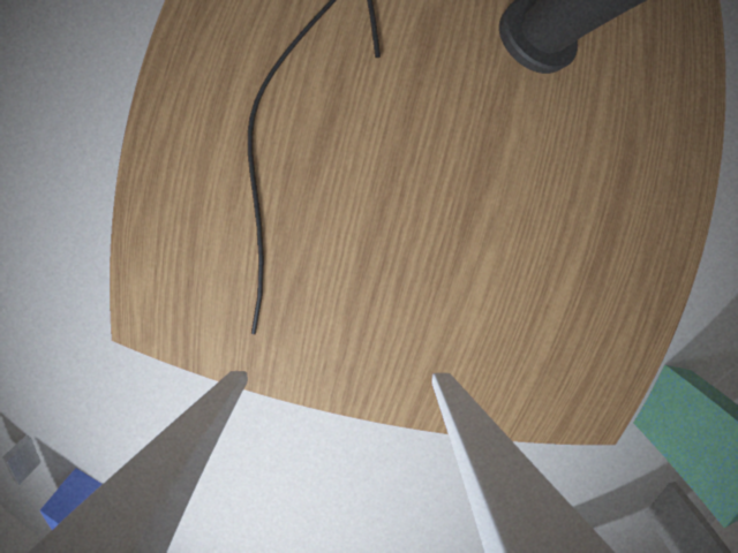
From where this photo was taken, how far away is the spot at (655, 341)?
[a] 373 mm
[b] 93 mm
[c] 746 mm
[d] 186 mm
a

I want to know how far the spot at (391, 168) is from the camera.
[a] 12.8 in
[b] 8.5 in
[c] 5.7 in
a

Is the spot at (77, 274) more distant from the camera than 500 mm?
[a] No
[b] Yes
b

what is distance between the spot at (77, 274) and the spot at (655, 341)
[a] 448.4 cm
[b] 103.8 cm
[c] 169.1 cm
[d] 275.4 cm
c

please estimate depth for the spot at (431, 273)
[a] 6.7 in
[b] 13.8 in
b

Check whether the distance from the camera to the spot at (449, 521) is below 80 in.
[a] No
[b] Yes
b

